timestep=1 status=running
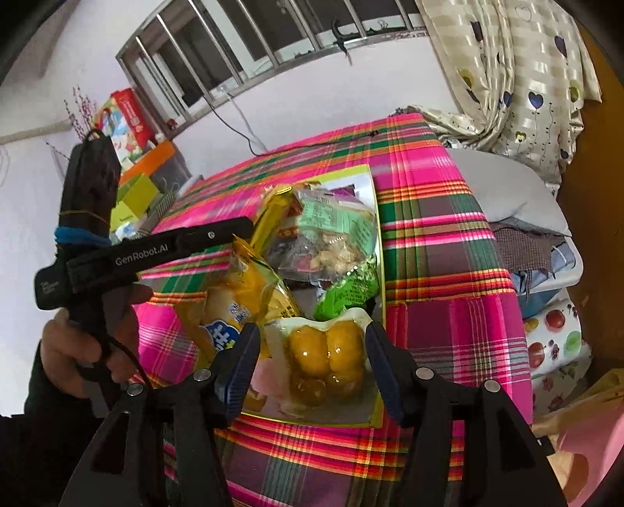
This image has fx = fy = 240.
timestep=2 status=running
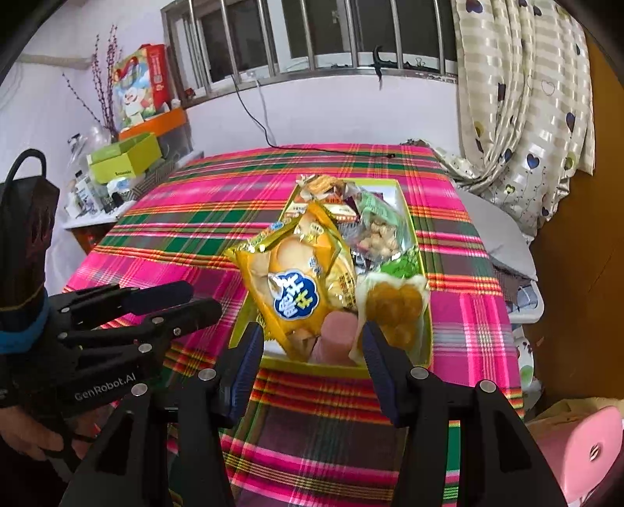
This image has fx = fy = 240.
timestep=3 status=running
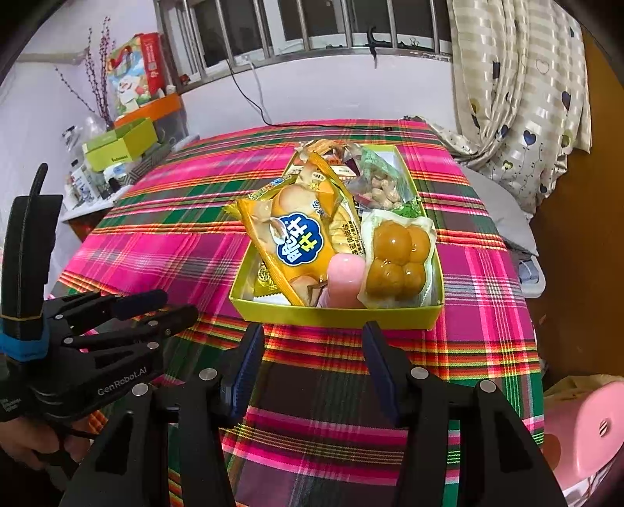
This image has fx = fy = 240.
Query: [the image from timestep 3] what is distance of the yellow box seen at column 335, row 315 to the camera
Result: 15.4 centimetres
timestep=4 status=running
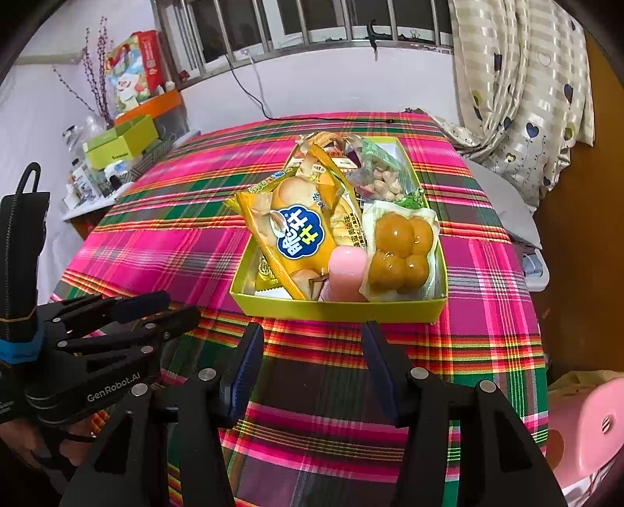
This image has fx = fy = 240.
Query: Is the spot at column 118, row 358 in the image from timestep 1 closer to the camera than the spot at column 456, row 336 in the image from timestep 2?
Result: Yes
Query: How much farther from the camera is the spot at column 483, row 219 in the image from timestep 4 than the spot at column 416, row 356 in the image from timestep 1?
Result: 6.9 centimetres
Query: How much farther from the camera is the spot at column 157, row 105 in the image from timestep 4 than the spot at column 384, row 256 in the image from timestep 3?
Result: 44.0 centimetres
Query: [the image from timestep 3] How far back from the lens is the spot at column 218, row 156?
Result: 48.7 centimetres
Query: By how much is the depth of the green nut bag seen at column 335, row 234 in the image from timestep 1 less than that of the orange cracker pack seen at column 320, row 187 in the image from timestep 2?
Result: 10.8 centimetres
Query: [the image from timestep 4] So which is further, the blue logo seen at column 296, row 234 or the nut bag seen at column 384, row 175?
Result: The nut bag
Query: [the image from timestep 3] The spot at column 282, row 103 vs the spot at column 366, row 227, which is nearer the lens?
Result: The spot at column 366, row 227
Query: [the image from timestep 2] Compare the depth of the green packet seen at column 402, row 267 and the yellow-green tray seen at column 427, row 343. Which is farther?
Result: The green packet
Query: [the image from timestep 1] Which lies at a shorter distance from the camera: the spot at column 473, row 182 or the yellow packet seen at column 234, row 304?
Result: The yellow packet seen at column 234, row 304
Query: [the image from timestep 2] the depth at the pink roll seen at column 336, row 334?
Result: 15.9 centimetres
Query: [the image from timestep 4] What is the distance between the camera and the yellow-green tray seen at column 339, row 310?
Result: 15.5 centimetres
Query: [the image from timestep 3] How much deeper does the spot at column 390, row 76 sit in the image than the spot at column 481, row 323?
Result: 39.7 centimetres
